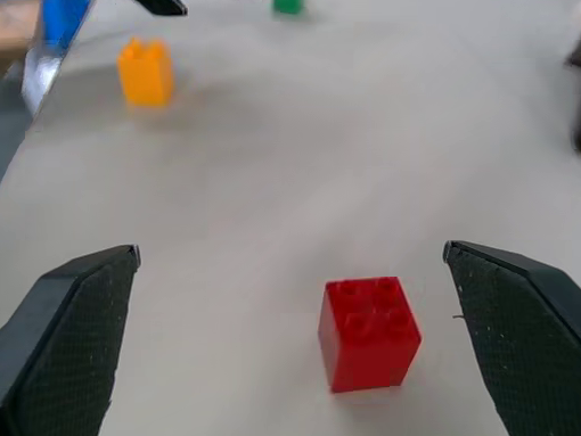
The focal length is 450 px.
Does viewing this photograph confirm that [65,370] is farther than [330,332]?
No

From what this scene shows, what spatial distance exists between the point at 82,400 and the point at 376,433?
5.41 inches

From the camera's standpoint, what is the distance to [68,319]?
6.6 centimetres

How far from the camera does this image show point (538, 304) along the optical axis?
72 mm

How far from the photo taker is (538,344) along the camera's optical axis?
71 millimetres

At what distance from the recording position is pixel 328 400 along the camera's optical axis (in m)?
0.19

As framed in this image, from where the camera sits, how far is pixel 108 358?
0.267 feet

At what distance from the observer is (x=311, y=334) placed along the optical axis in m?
0.21

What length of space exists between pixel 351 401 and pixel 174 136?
0.723 ft

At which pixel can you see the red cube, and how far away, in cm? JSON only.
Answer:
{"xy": [369, 330], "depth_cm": 17.0}

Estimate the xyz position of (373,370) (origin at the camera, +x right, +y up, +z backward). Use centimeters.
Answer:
(3.3, -6.1, -17.9)

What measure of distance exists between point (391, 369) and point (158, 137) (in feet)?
0.75

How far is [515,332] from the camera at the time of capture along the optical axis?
7.7 centimetres

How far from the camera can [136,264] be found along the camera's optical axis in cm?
10.2

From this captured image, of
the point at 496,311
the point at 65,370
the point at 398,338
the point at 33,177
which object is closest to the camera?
the point at 65,370

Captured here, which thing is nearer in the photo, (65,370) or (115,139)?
(65,370)

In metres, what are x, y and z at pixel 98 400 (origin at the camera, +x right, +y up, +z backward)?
(-0.033, -0.031, -0.076)

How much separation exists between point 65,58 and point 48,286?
40.7 cm
